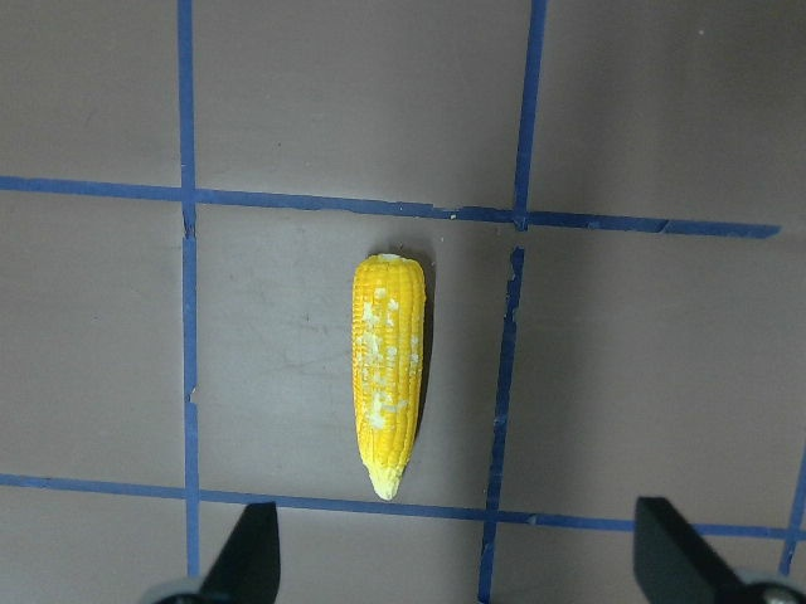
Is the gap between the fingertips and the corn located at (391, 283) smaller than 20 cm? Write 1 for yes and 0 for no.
0
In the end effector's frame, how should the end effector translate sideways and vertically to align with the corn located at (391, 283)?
2.6 cm to the left / 4.2 cm up
